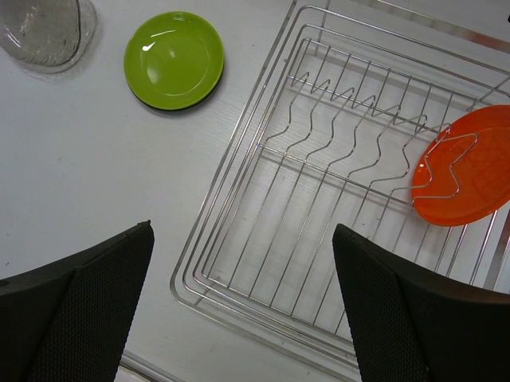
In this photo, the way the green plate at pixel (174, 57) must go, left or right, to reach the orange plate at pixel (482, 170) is right.
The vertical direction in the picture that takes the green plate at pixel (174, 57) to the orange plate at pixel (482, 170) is down.
